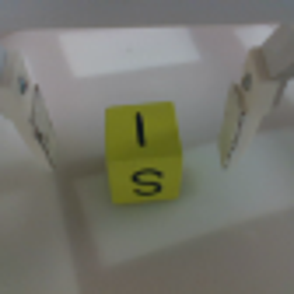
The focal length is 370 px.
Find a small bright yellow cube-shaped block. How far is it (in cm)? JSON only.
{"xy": [145, 148], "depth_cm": 15.7}
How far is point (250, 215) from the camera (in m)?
0.179
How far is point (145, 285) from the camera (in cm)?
15.4
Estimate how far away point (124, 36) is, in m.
0.272
